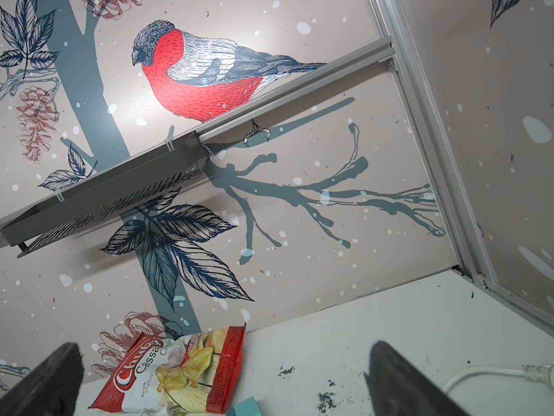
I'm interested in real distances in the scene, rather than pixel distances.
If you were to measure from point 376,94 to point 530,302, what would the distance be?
40.6 centimetres

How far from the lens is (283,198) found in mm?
639

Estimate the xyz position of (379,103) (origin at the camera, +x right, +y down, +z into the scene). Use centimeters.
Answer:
(19.4, -19.5, 60.5)

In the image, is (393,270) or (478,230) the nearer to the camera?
(478,230)

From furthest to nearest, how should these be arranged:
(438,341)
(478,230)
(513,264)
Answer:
(478,230) > (513,264) > (438,341)

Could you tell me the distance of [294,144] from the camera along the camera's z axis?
24.38 inches

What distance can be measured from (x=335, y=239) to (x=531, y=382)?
333 mm

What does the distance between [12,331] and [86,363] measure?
21.6cm

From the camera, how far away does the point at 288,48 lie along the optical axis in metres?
0.586

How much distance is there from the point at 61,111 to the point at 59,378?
0.733 metres

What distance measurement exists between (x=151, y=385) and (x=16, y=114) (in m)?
0.652

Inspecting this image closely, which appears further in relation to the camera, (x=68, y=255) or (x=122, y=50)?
(x=68, y=255)

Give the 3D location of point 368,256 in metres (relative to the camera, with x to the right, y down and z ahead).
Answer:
(0.182, 0.093, 0.658)

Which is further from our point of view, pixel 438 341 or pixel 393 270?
pixel 393 270

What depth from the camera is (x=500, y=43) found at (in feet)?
1.215

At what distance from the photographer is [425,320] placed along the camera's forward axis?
0.514 metres

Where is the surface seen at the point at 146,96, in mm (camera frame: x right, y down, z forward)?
(-294, -235, 598)

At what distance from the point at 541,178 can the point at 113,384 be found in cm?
71.8

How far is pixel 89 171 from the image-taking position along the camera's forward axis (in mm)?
618

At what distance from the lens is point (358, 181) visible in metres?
0.633

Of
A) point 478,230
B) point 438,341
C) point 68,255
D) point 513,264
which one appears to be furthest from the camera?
point 68,255

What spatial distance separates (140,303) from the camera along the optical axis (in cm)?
66.7

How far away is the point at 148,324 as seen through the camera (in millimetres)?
674
